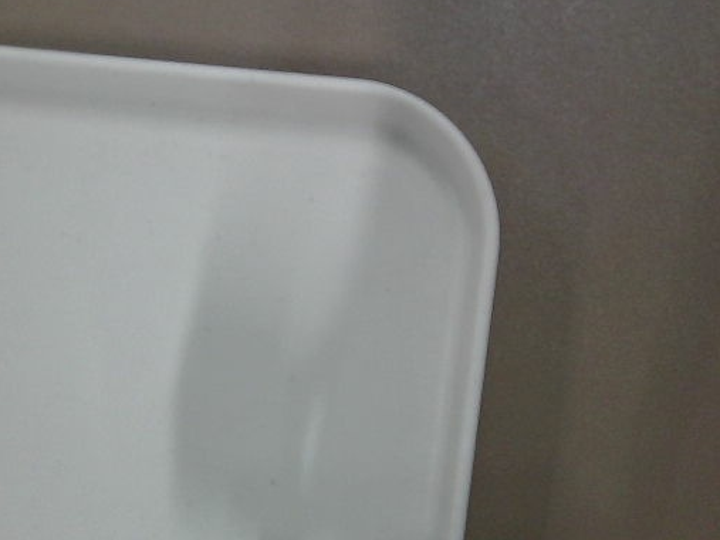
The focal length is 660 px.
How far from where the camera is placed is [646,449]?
14.8 cm

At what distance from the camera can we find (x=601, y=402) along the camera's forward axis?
0.149 m

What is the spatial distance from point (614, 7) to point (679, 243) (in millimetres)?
56

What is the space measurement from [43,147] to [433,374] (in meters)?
0.111

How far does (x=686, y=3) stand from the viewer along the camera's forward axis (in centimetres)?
14.3

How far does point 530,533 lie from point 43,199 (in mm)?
142

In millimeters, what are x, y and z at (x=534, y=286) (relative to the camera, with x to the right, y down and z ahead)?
(40, 4, 150)

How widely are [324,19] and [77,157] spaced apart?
0.229 ft

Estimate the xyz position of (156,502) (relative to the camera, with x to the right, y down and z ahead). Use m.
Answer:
(-0.049, 0.056, 0.163)

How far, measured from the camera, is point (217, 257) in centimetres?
16.0

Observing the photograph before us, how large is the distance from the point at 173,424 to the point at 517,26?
0.410ft

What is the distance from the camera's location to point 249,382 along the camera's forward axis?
16.0 centimetres

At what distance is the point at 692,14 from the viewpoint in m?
0.143

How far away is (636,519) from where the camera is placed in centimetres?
14.9

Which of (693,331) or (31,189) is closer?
(693,331)

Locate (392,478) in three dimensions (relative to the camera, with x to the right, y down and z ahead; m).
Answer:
(0.008, 0.049, 0.155)

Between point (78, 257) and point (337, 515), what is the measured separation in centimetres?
8.8

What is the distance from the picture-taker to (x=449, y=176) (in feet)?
0.495

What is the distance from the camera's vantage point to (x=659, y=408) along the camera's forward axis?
0.147 meters
